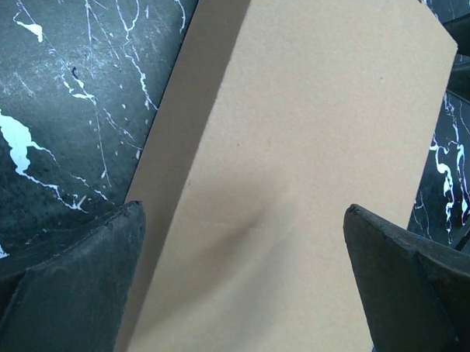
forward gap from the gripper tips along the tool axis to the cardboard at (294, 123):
0.05 m
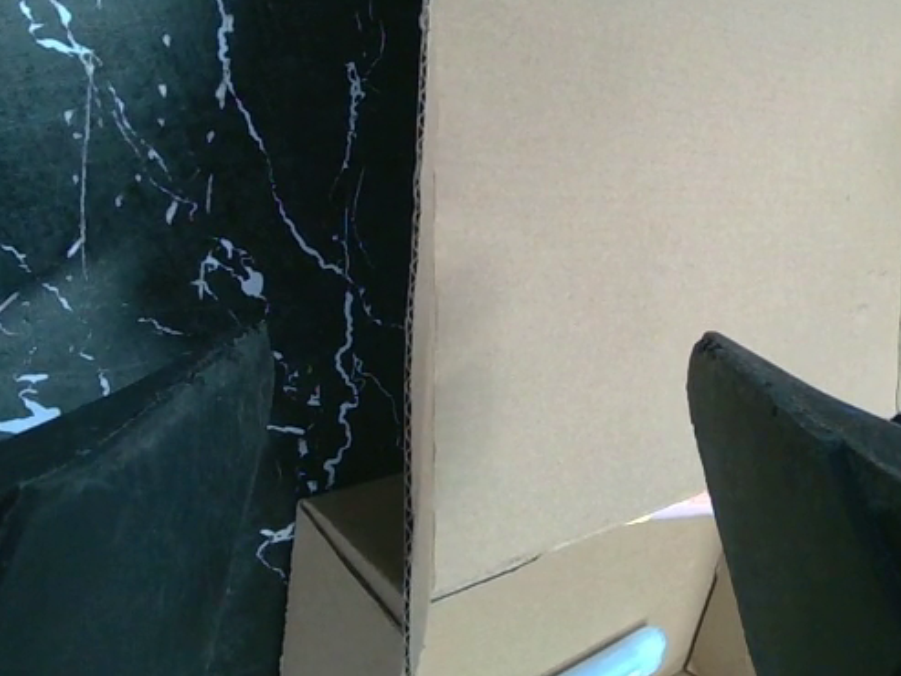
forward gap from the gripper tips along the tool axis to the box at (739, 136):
0.11 m
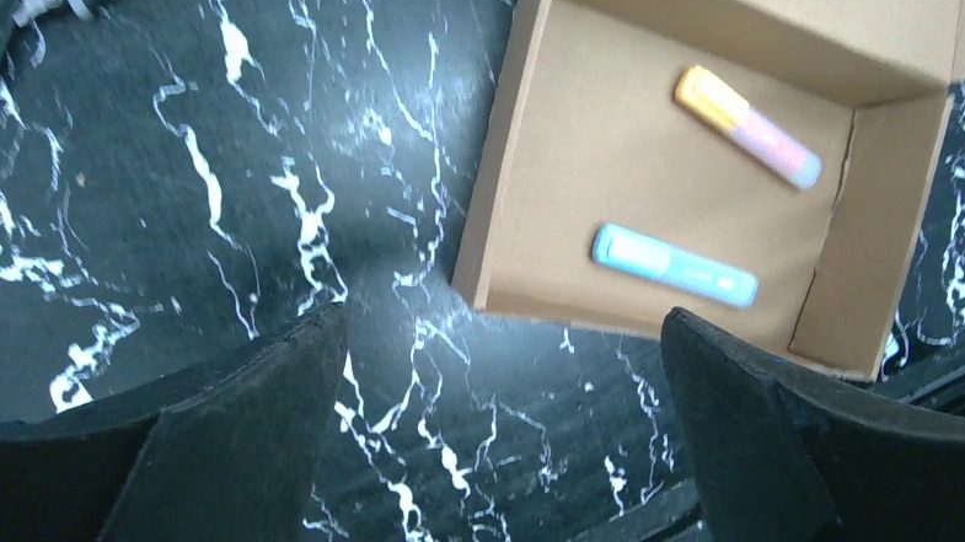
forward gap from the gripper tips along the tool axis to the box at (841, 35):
0.20 m
